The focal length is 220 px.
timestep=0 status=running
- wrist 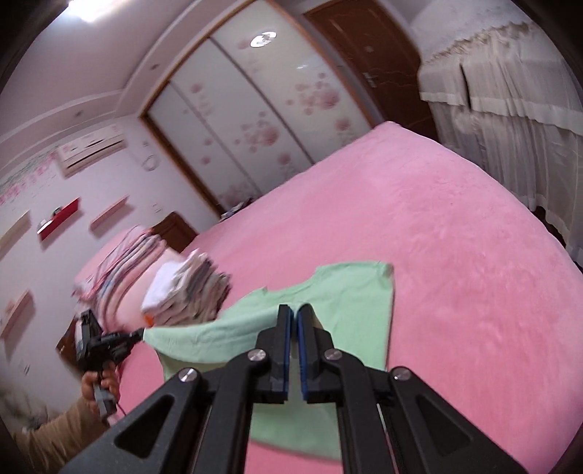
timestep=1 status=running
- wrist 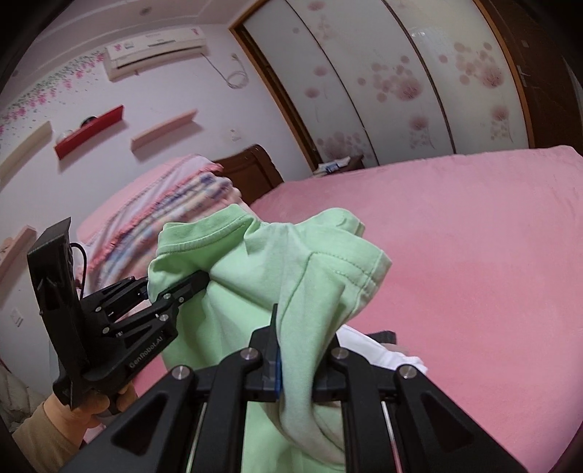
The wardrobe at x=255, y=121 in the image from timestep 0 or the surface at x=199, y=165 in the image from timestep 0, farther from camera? The surface at x=199, y=165 in the image from timestep 0
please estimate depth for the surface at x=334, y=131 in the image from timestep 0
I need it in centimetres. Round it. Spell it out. One hundred eighty-seven centimetres
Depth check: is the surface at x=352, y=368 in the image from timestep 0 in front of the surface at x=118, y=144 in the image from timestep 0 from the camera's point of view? Yes
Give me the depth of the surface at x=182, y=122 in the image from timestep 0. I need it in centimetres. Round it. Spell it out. Two hundred seven centimetres
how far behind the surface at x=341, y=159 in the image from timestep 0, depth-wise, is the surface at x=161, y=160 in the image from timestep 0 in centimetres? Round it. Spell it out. One hundred nine centimetres
